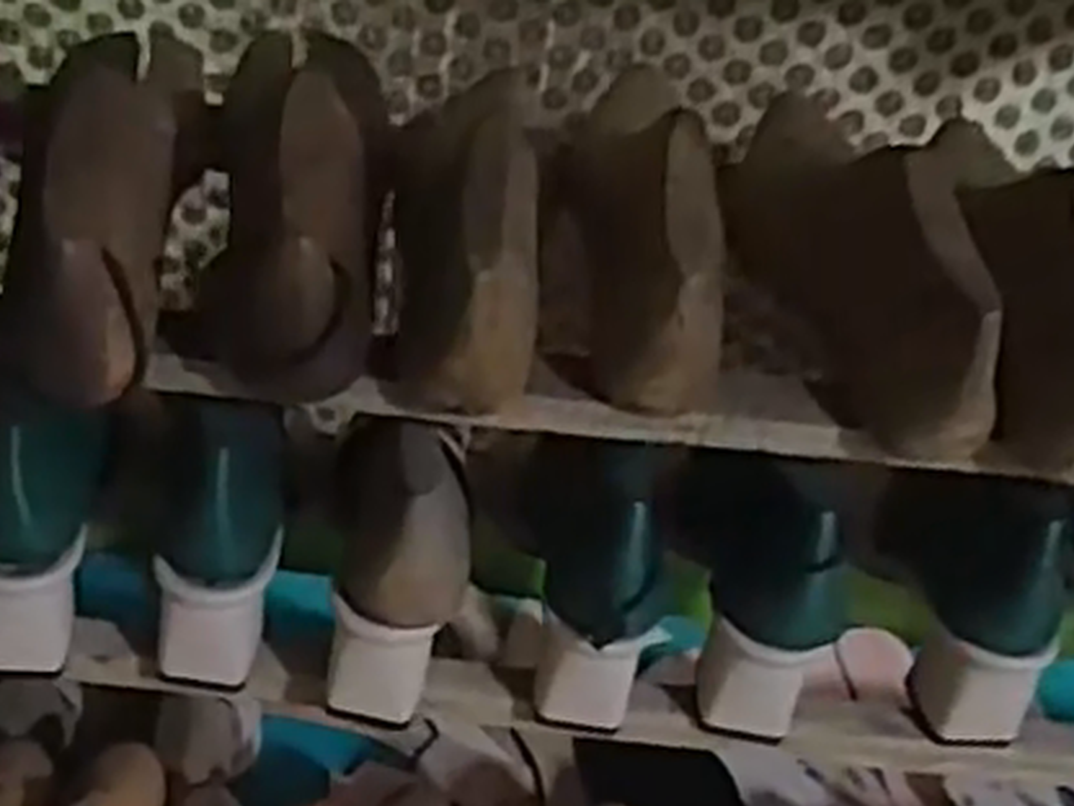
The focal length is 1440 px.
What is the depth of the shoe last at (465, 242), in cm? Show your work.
Endpoints: (481, 79), (478, 413)
Physical span ~ 14.1 cm
Span in the image = sqrt((481 - 478)**2 + (413 - 79)**2) = 334 px
Distance from the camera = focal length * physical span / span in the image = 1440 * 14.1 / 334 = 60.8 cm
